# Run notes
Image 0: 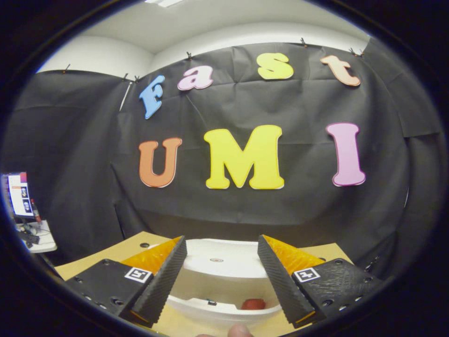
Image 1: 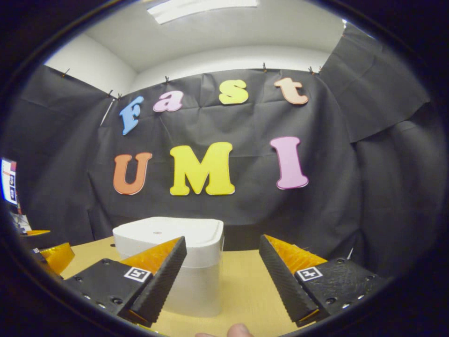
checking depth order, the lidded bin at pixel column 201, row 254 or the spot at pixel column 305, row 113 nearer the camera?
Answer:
the lidded bin at pixel column 201, row 254
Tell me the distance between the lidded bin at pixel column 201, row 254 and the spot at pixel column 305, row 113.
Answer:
87.2 centimetres
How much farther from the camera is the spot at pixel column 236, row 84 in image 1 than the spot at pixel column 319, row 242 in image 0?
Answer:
34.0 centimetres
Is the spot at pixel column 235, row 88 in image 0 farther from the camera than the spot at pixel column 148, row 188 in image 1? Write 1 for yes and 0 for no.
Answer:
0
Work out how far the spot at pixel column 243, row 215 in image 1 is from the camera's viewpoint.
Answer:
67.8 centimetres
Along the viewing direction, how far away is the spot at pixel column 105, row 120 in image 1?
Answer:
94.6 centimetres
